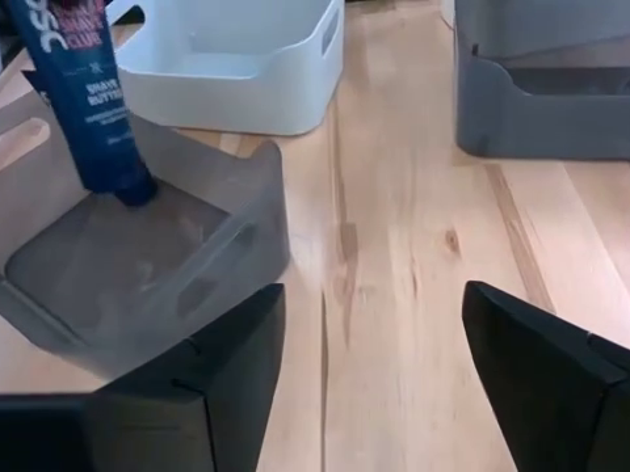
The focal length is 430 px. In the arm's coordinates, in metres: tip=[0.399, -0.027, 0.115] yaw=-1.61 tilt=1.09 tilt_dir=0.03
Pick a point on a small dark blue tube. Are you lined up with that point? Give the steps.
Small dark blue tube: at (61, 25)
Going straight down, the gripper lands at: (397, 443)
Offset right in the image ≈ -0.125 m
Offset up in the image ≈ 0.120 m
Image right, in the arm's axes = (cos(yaw), sin(yaw)) = (cos(-1.61), sin(-1.61)) = (-0.039, -0.999)
Image up, in the arm's axes = (-sin(yaw), cos(yaw)) = (0.999, -0.039)
Move = offset right · image right + offset up · image up = -0.125 · (-0.039, -0.999) + 0.120 · (0.999, -0.039) = (0.125, 0.120) m
Goal = tip + move = (0.399, -0.027) + (0.125, 0.120) = (0.524, 0.093) m
Length of the move = √(0.125² + 0.120²) = 0.173 m
Lined up (within 0.02 m)? 0.173 ≥ 0.02, so no
